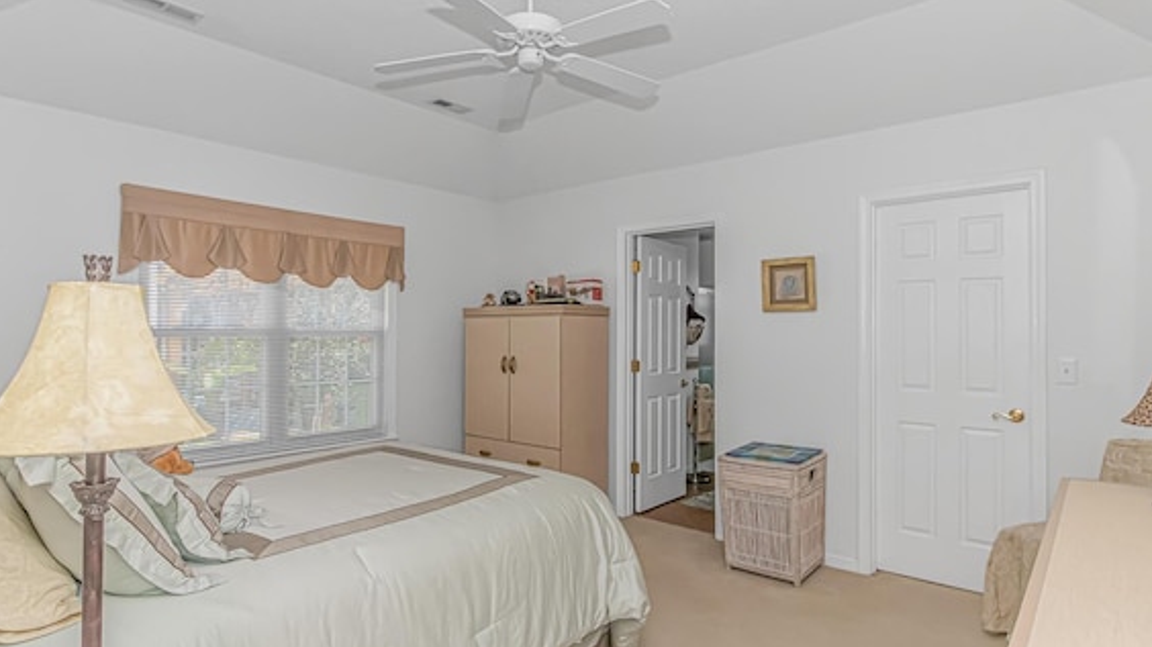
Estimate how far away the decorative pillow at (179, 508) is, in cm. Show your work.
Edges: (110, 457), (250, 499)
Physical span ≈ 37.6 cm
Span in pixels = √((250 − 110)² + (499 − 457)²) = 146 px
Focal length ≈ 650 px
Distance = focal length × physical span ÷ span in pixels = 650 × 37.6 ÷ 146 = 167.4 cm
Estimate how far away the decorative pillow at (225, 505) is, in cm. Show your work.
Edges: (176, 478), (264, 520)
Physical span ≈ 31.0 cm
Span in pixels = √((264 − 176)² + (520 − 478)²) = 98 px
Distance = focal length × physical span ÷ span in pixels = 650 × 31.0 ÷ 98 = 205.6 cm
